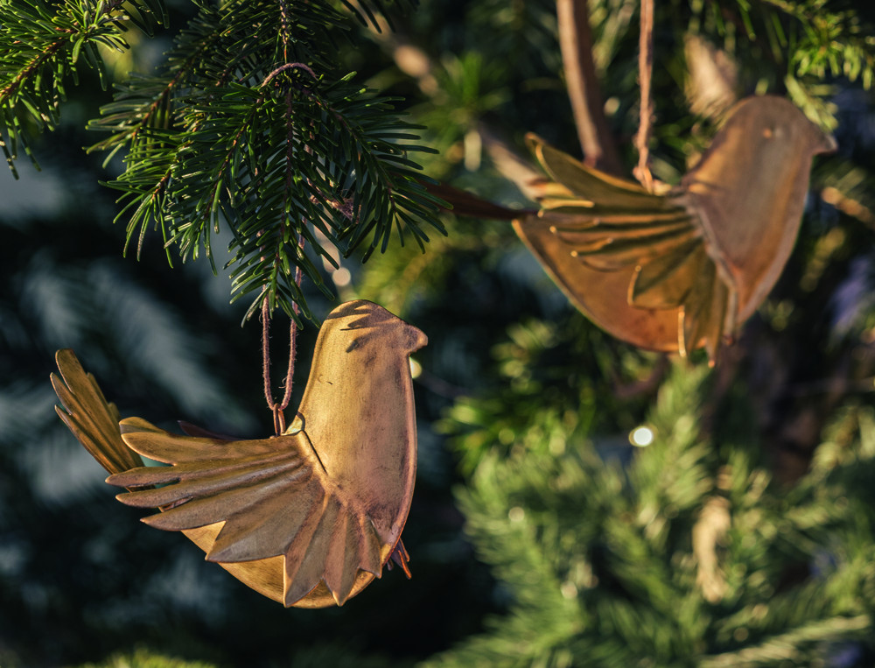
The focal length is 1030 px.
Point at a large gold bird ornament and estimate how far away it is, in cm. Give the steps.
Position in the image: (285, 479)
Edge pixels: (109, 481), (414, 455)
Apparent span = √((414 - 109)² + (481 - 455)²) = 306 px
Actual span ≈ 8.3 cm
Distance = focal length · actual span / apparent span = 1030 · 8.3 / 306 = 27.9 cm
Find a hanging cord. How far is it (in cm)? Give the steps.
Position in the image: (291, 357)
Edge pixels: (274, 432), (298, 236)
Apparent span = √((298 - 274)² + (432 - 236)²) = 197 px
Actual span ≈ 5.7 cm
Distance = focal length · actual span / apparent span = 1030 · 5.7 / 197 = 29.8 cm
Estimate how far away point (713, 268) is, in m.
0.335
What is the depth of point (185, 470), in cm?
26.8
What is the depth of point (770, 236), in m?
0.339
